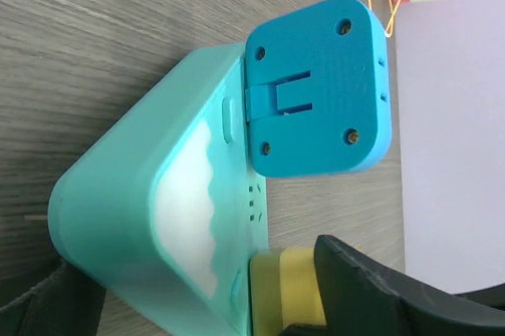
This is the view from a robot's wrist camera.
To reach the yellow plug near (x=283, y=294), the hand has to go right.
